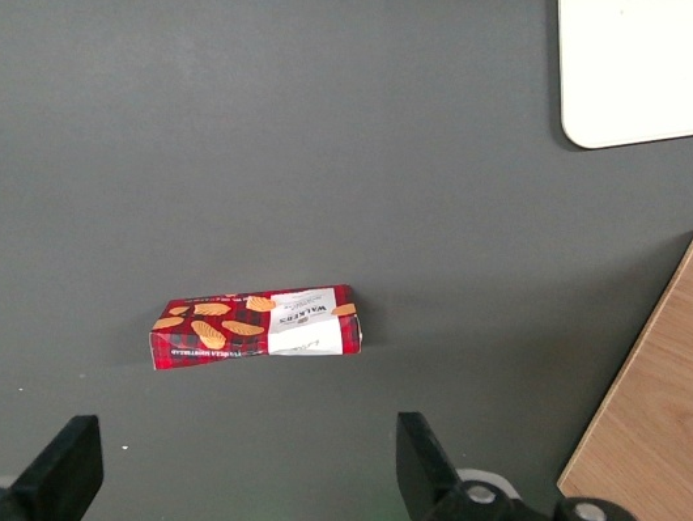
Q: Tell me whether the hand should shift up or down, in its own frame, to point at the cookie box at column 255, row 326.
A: Down.
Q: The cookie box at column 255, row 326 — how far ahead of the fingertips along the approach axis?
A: Approx. 34.0cm.
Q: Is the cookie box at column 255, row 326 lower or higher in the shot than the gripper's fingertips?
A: Higher.
